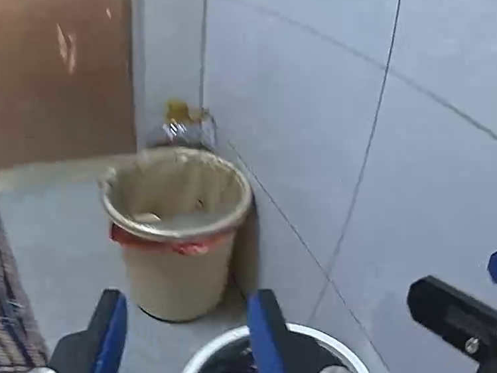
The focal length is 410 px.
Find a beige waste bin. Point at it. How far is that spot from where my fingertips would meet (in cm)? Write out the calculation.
Where the fingertips would meet: pixel (187, 299), depth ≈ 13.1 cm
Beige waste bin: pixel (177, 206), depth ≈ 89.2 cm
Ahead = object depth − fingertip depth = 89.2 − 13.1 = 76.1 cm
Right of the fingertips ≈ -2.4 cm
Down from the fingertips ≈ -0.7 cm
Total distance = √(ahead² + right² + down²) = √(76.1² + (-2.4)² + (-0.7)²) = 76.1 cm
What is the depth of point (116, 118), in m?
1.149
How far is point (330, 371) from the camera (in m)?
0.078
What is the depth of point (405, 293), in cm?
38.3
